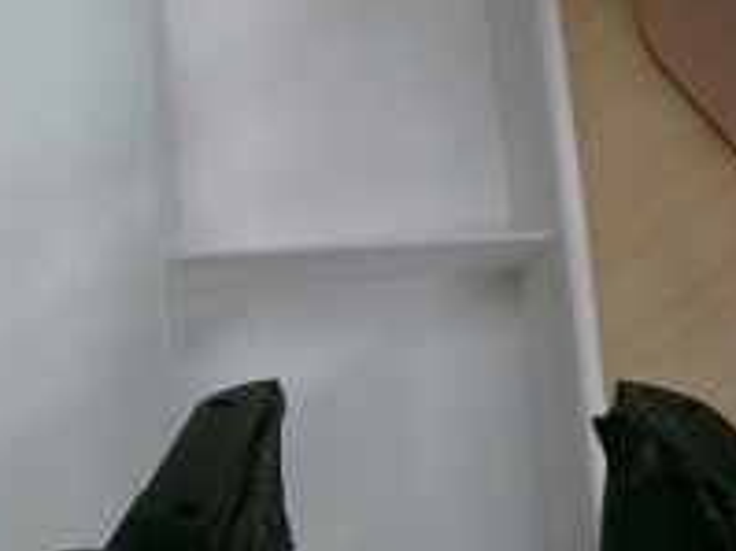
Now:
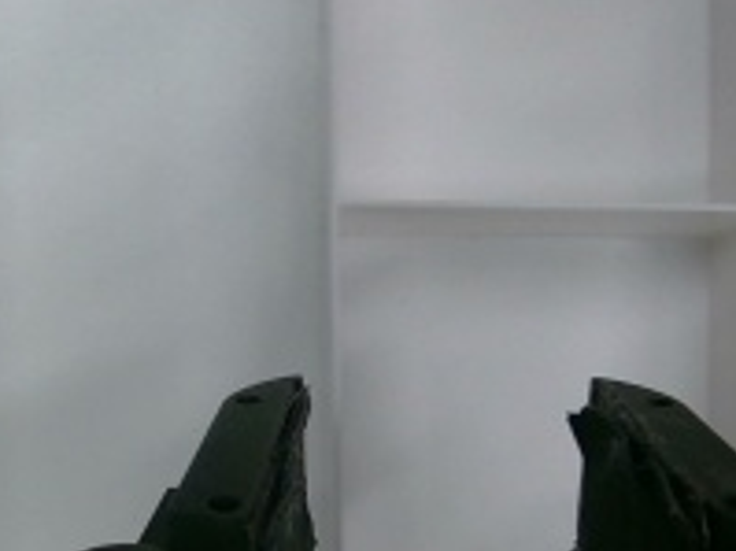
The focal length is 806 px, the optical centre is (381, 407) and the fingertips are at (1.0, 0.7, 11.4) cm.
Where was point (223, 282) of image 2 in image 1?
[85, 340]
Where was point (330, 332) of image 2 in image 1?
[180, 374]
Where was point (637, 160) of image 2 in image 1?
[443, 205]
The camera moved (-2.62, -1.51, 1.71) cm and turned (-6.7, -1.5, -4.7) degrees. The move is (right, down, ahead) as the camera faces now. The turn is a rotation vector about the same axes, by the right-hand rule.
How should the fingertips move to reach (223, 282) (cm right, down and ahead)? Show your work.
In image 1: (85, 340)
Lens distortion: small
With the camera's turn undone = (85, 340) rotated by (6.7, 1.5, 4.7) degrees = (114, 221)
Parallax in x = 114 − 223 = -109 px
Pixels from centre = 114 − 381 = -267 px
Depth = (focal length × move right − pixels from centre × move ahead) / parallax = (806 × (-2.62) − (-267) × 1.71) / (-109) = (-2111.72 − (-456.57)) / (-109) = -1655.15 / (-109) = 15.2 cm
Right of the camera = (x − centre x) × depth / focal length = (223 − 381) × 15.2 / 806 = -3.0 cm
Down from the camera = (y − centre y) × depth / focal length = (282 − 407) × 15.2 / 806 = -2.4 cm
Offset = (right, down, depth) − fingertips = (-3.0, -2.4, 15.2) − (1.0, 0.7, 11.4) = (-4.0, -3.1, 3.8) cm
Would the fingertips close on that exact spot? no
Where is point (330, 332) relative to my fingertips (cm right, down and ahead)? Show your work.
In image 1: (180, 374)
Lens distortion: small
With the camera's turn undone = (180, 374) rotated by (6.7, 1.5, 4.7) degrees = (207, 264)
Parallax in x = 207 − 330 = -123 px
Pixels from centre = 207 − 381 = -174 px
Depth = (focal length × move right − pixels from centre × move ahead) / parallax = (806 × (-2.62) − (-174) × 1.71) / (-123) = (-2111.72 − (-297.54)) / (-123) = -1814.18 / (-123) = 14.7 cm
Right of the camera = (x − centre x) × depth / focal length = (330 − 381) × 14.7 / 806 = -0.9 cm
Down from the camera = (y − centre y) × depth / focal length = (332 − 407) × 14.7 / 806 = -1.4 cm
Offset = (right, down, depth) − fingertips = (-0.9, -1.4, 14.7) − (1.0, 0.7, 11.4) = (-1.9, -2.1, 3.3) cm
Would the fingertips close on that exact spot? no
